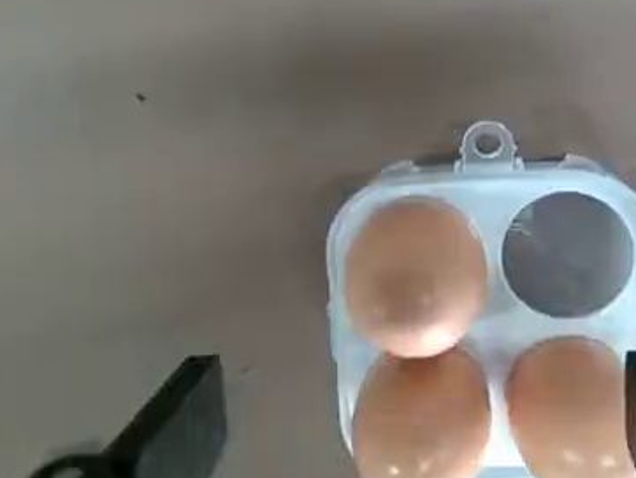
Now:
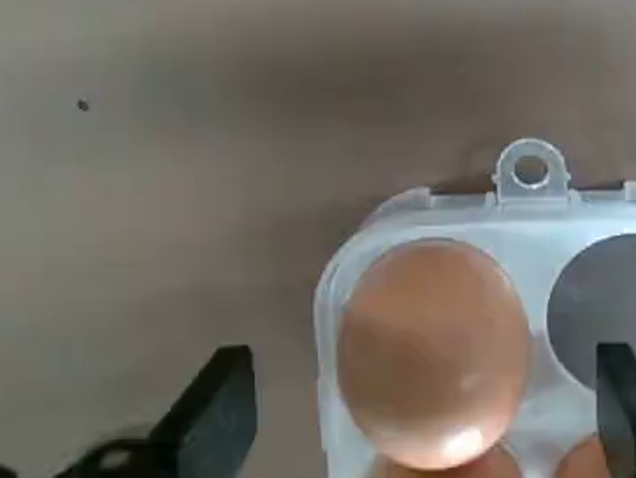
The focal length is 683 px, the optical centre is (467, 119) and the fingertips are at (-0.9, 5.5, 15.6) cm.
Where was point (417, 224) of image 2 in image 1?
[403, 184]
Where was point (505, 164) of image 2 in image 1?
[468, 139]
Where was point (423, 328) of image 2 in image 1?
[408, 260]
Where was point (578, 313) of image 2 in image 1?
[525, 251]
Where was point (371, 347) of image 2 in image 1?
[369, 276]
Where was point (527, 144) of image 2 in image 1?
[485, 126]
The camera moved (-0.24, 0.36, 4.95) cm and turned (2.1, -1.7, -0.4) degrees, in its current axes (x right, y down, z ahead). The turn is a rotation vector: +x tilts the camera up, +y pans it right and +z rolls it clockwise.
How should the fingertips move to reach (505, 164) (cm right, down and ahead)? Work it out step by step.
Same point in image 1: (468, 139)
Lens distortion: small
Corrected for the turn = (468, 139) rotated by (-2.1, 1.7, 0.4) degrees = (488, 164)
Parallax in x = 488 - 505 = -17 px
Pixels from centre = 488 - 467 = 21 px
Depth = (focal length · move right - pixels from centre · move ahead) / parallax = (683 · (-0.24) - 21 · 4.95) / (-17) = (-163.92 - 103.95) / (-17) = -267.87 / (-17) = 15.8 cm
Right of the camera = (x - centre x) · depth / focal length = (505 - 467) · 15.8 / 683 = 0.9 cm
Down from the camera = (y - centre y) · depth / focal length = (164 - 119) · 15.8 / 683 = 1.0 cm
From the fingertips = (right, down, depth) - fingertips = (0.9, 1.0, 15.8) - (-0.9, 5.5, 15.6) = (1.8, -4.5, 0.2) cm
Would closing now pinch that exact spot? no
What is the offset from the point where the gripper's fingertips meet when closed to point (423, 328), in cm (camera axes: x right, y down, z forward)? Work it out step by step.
Same point in image 1: (408, 260)
Lens distortion: small
Corrected for the turn = (408, 260) rotated by (-2.1, 1.7, 0.4) degrees = (427, 286)
Parallax in y = 286 - 328 = -42 px
Pixels from centre = 286 - 119 = 167 px
Depth = (focal length · move down - pixels from centre · move ahead) / parallax = (683 · 0.36 - 167 · 4.95) / (-42) = (245.88 - 826.65) / (-42) = -580.77 / (-42) = 13.8 cm
Right of the camera = (x - centre x) · depth / focal length = (423 - 467) · 13.8 / 683 = -0.9 cm
Down from the camera = (y - centre y) · depth / focal length = (328 - 119) · 13.8 / 683 = 4.2 cm
From the fingertips = (right, down, depth) - fingertips = (-0.9, 4.2, 13.8) - (-0.9, 5.5, 15.6) = (0.0, -1.3, -1.8) cm
Would closing now pinch that exact spot? maybe
